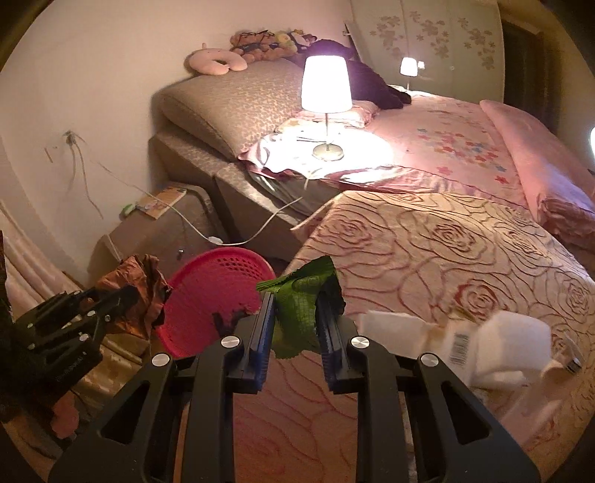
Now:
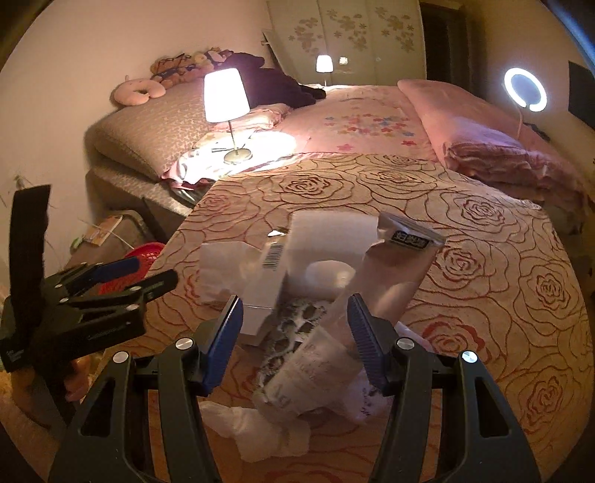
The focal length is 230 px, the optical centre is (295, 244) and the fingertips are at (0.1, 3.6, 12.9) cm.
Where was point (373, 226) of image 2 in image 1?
[547, 337]
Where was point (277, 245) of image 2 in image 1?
[462, 334]
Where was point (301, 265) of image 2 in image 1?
[491, 370]
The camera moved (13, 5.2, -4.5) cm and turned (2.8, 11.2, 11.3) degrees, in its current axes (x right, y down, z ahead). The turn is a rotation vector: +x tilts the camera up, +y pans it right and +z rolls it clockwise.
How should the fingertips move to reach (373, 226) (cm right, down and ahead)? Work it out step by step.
Match in image 1: (547, 337)
Lens distortion: too large to triangulate
Depth ≈ 16.1 cm
Right of the camera ≈ 5.7 cm
Down from the camera ≈ -1.3 cm
From the fingertips = (right, down, depth) - fingertips = (5.7, -1.3, 16.1) - (0.1, 3.6, 12.9) = (5.6, -4.9, 3.2) cm
Would closing now pinch that exact spot? no
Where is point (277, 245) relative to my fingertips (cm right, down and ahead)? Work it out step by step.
Match in image 1: (462, 334)
Lens distortion: too large to triangulate
Depth ≈ 19.9 cm
Right of the camera = (x - centre x) × depth / focal length = (277 - 295) × 19.9 / 230 = -1.6 cm
Down from the camera = (y - centre y) × depth / focal length = (245 - 244) × 19.9 / 230 = 0.1 cm
From the fingertips = (right, down, depth) - fingertips = (-1.6, 0.1, 19.9) - (0.1, 3.6, 12.9) = (-1.7, -3.5, 7.0) cm
Would closing now pinch that exact spot? no
